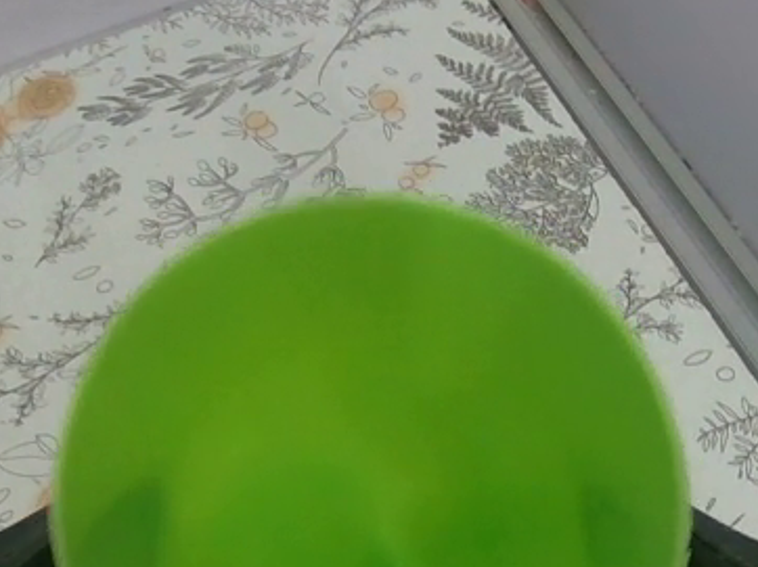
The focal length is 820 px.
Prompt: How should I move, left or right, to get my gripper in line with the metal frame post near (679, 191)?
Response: right

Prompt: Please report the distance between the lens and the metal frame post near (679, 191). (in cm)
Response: about 35.7 centimeters

